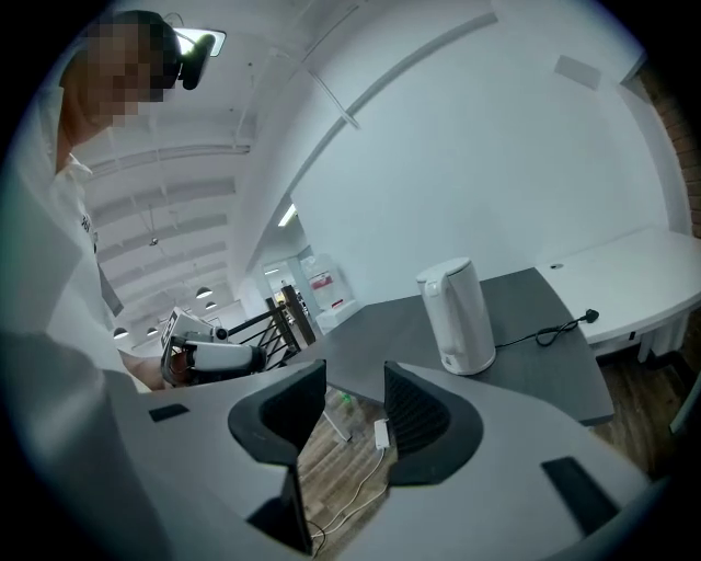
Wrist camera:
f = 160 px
How far apart are the kettle at (459, 317) and the surface at (348, 274) in real space, point to point?
A) 65.7 cm
B) 352.5 cm
C) 201.3 cm
D) 115.0 cm
D) 115.0 cm
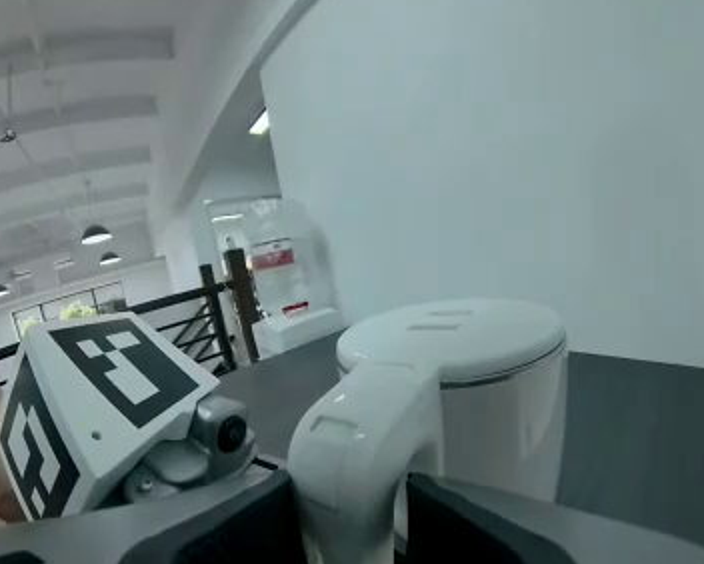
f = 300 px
How far apart are the surface at (565, 253) and the surface at (439, 65) in real space, point to point?
A) 30.5 cm
B) 58.6 cm
C) 15.9 cm
D) 112.4 cm
B) 58.6 cm
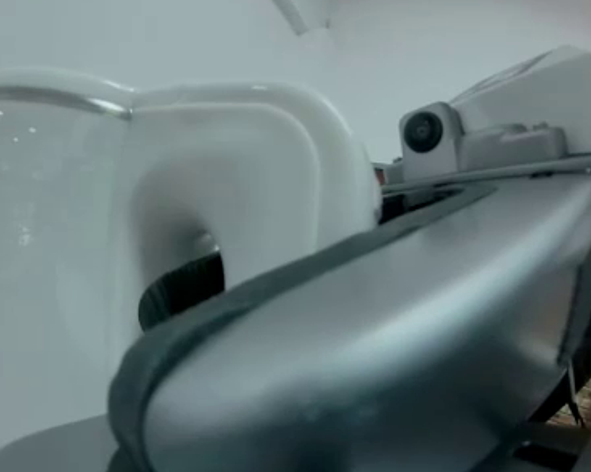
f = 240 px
How far apart are the surface at (440, 87) and the surface at (361, 57) in real space, point to point?
A) 47.1 cm
B) 78.3 cm
A) 47.1 cm
